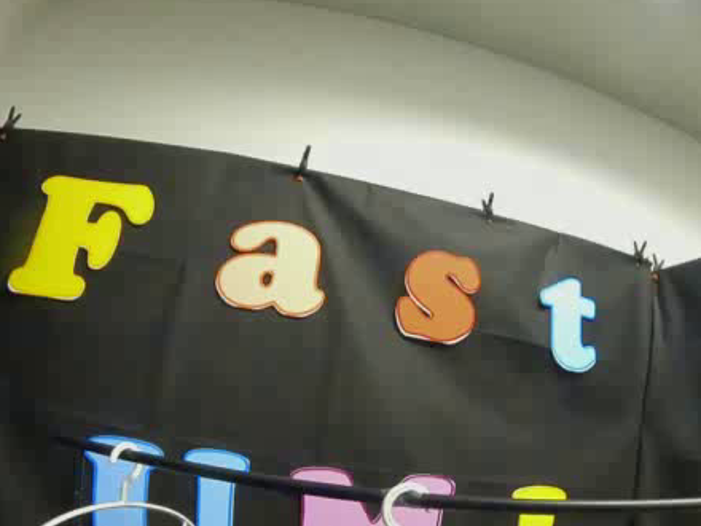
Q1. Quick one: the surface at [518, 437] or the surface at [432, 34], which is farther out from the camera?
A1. the surface at [432, 34]

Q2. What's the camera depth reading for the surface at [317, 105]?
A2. around 1.86 meters

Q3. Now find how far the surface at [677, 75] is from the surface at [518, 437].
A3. around 2.08 meters

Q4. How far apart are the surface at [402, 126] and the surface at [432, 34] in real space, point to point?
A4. around 0.78 meters

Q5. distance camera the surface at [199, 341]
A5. around 0.97 meters

